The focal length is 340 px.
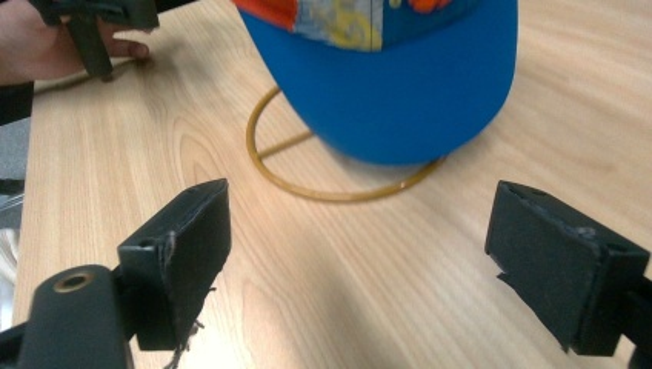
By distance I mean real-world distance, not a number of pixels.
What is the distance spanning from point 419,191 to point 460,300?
7.0 centimetres

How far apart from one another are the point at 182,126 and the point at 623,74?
35.7 centimetres

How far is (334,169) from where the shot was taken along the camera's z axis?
23.1cm

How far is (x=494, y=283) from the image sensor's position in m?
0.169

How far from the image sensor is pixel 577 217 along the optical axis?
73 mm

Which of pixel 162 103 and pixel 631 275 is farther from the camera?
pixel 162 103

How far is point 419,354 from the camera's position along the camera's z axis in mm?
153

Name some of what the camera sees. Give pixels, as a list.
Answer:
- ring [323, 185]

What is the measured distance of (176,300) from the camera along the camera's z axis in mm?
67

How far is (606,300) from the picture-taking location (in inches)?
2.48

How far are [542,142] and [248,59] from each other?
10.81 inches

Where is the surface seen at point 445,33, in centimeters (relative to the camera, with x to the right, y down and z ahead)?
(5.9, -7.5, 16.5)

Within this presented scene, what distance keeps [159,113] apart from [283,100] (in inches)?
4.53

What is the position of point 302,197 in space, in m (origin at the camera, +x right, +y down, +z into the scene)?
(-0.015, 0.009, 0.219)

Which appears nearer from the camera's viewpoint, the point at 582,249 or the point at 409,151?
the point at 582,249

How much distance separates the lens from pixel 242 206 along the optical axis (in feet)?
0.721

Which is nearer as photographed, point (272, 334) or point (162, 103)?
point (272, 334)

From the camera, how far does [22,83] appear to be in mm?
357
